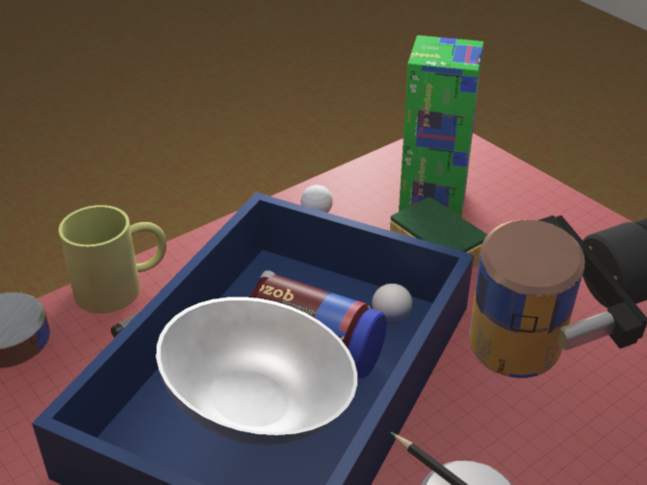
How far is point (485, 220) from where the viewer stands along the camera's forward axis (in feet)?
3.578

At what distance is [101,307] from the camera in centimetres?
95.1

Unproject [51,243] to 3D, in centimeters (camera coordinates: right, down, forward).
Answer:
(-76.6, 0.4, 248.2)

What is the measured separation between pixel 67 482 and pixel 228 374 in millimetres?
168

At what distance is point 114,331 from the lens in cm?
91.5

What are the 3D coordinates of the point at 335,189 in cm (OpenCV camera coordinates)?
(1.6, -6.9, 114.5)

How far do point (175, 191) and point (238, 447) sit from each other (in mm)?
1944

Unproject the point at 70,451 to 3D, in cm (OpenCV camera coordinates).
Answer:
(-21.1, 17.5, 73.6)

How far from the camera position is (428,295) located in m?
0.962

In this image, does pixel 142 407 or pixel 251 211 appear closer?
pixel 142 407

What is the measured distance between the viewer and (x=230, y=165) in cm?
280.1

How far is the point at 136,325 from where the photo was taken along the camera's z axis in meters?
0.832

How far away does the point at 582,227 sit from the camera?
1.080m

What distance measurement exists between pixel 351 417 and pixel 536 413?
6.97 inches

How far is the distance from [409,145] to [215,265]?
0.271 metres

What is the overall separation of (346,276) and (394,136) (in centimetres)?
199.4

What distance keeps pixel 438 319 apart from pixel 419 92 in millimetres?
279

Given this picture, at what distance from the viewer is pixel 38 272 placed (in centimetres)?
238.2

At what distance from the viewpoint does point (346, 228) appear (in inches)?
37.85
